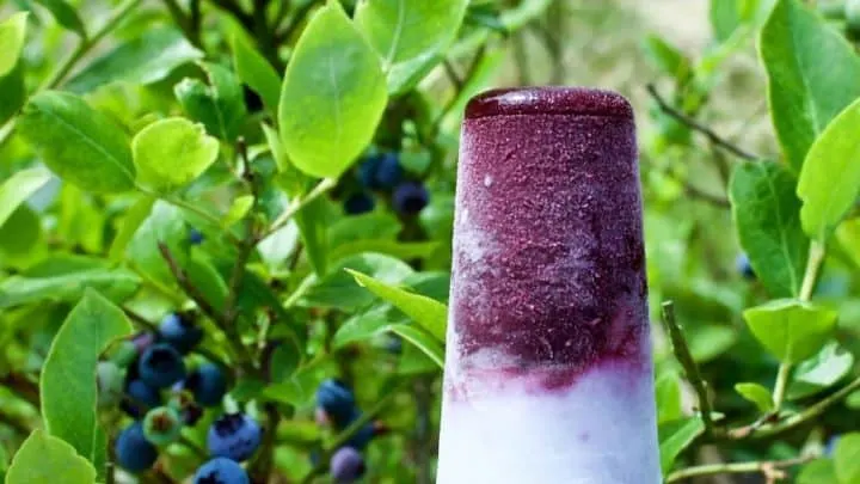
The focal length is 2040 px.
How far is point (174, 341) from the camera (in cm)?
48.7
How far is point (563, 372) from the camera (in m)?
0.37
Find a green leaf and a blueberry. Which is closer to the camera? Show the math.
Green leaf: at (79, 371), depth ≈ 42.5 cm
Blueberry: at (234, 436), depth ≈ 46.9 cm
Depths: 42.5 < 46.9
Closer: green leaf
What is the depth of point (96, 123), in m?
0.45
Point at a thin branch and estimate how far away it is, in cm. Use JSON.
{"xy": [688, 363], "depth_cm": 42.8}
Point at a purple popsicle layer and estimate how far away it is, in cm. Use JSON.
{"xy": [547, 237], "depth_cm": 36.8}
